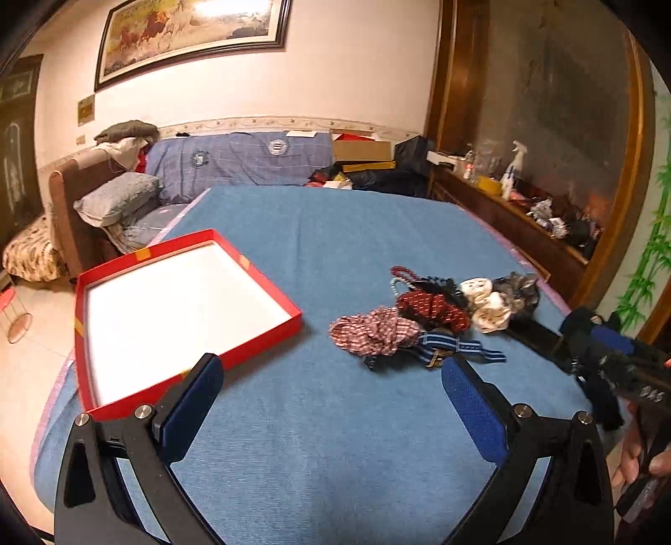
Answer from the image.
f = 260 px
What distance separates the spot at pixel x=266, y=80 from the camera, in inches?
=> Approximately 57.7 inches.
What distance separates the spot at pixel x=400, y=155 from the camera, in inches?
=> Approximately 66.1 inches.
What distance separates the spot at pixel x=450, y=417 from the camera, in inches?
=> Approximately 8.7 inches.
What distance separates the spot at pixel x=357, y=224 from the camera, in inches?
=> Approximately 22.7 inches.
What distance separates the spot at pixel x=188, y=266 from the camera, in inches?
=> Approximately 14.4 inches.
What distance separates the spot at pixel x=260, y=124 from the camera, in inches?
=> Approximately 65.6 inches.
